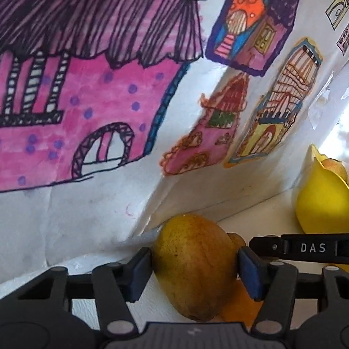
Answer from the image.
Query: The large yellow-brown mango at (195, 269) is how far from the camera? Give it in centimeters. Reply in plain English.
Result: Along the camera's viewing axis, the large yellow-brown mango at (195, 269) is 12.4 centimeters out.
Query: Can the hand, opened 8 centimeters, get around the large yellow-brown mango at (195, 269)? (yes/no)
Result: Yes.
